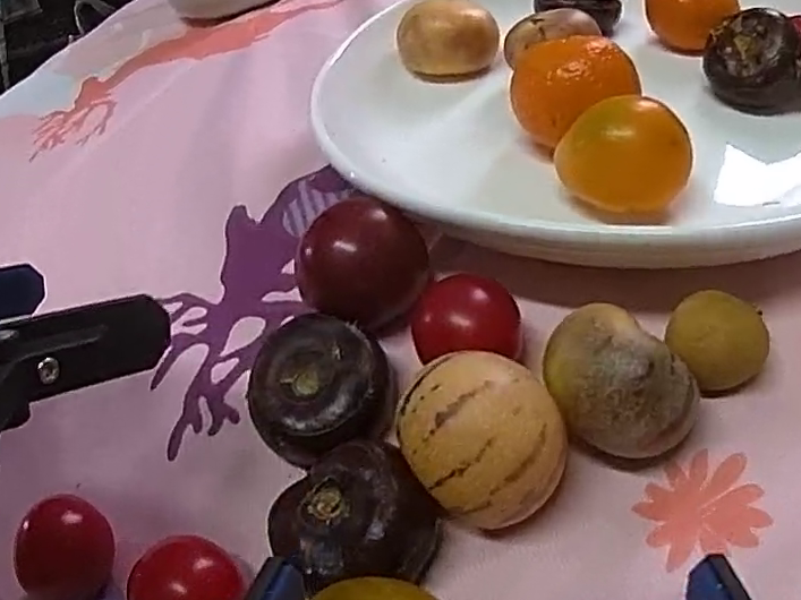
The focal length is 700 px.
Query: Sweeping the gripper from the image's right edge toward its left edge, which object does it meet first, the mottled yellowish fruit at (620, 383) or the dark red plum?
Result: the mottled yellowish fruit
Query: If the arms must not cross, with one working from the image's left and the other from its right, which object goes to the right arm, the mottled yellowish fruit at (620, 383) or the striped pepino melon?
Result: the mottled yellowish fruit
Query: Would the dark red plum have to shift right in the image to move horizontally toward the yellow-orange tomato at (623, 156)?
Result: yes
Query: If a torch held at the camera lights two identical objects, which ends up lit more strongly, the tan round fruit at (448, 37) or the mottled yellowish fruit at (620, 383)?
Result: the mottled yellowish fruit
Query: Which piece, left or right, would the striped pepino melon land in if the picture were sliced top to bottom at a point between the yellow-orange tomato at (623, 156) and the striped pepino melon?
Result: left
